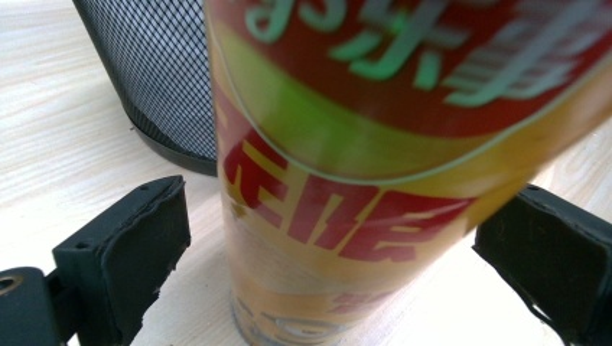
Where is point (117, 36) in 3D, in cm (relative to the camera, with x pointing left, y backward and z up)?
(9.4, -15.6, 6.8)

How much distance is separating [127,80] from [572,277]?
0.209 metres

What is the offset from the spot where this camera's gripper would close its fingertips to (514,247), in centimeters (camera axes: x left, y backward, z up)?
(-4.3, 3.3, -1.3)

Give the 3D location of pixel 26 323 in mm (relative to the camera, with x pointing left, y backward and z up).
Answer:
(43, -48, -23)

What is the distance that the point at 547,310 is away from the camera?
7.2cm

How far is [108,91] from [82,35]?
9.5 cm

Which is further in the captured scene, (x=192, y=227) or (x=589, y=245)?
(x=192, y=227)

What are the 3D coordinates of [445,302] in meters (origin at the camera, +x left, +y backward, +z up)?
(-0.085, -0.187, -0.078)

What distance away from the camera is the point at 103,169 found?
211mm

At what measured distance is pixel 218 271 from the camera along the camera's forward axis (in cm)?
18.2

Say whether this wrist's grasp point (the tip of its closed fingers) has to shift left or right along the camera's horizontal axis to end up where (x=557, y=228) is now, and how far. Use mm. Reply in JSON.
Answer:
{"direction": "right", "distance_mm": 45}

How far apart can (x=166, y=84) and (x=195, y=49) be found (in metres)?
0.031

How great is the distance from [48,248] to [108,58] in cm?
11.3

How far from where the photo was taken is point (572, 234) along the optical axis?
0.065 m

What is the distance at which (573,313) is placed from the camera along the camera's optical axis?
0.066 meters

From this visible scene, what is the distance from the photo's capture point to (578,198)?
0.263 m

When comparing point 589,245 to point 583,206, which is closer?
point 589,245

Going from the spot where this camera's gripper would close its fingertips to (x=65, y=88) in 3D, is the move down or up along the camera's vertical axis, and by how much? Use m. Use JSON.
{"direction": "up", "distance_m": 0.075}

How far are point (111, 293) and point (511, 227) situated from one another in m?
0.094

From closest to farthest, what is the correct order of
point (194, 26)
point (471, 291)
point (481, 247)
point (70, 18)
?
point (481, 247)
point (194, 26)
point (471, 291)
point (70, 18)

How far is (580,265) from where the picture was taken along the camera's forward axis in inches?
2.53

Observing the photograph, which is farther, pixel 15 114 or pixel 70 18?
pixel 70 18

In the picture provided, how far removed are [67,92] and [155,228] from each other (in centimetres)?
24.5

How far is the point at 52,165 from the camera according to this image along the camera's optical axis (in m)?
0.208

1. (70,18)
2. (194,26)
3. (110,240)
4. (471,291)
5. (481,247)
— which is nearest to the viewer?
(110,240)

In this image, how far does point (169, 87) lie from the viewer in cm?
16.7

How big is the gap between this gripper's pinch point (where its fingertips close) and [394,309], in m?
0.107
